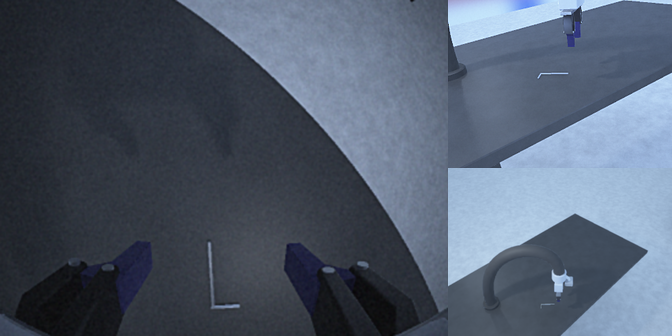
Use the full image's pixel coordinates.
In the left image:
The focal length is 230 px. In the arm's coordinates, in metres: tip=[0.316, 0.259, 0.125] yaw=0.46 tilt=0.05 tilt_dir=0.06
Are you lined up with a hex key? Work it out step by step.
Hex key: pixel (212, 284)
Where the gripper would land: (214, 212)
Gap right in the picture ≈ -0.001 m
Gap up in the picture ≈ -0.071 m
Picture right, in the arm's axes = (cos(yaw), sin(yaw)) = (cos(0.46), sin(0.46)) = (0.896, 0.444)
Picture up, in the arm's axes = (-sin(yaw), cos(yaw)) = (-0.444, 0.896)
Move = gap right · picture right + gap up · picture up = -0.001 · (0.896, 0.444) + (-0.071) · (-0.444, 0.896) = (0.031, -0.064) m
Target = tip + move = (0.316, 0.259) + (0.031, -0.064) = (0.347, 0.195) m
Length of the move = √(0.031² + (-0.064)²) = 0.071 m
Lined up (within 0.02 m)? 0.071 ≥ 0.02, so no
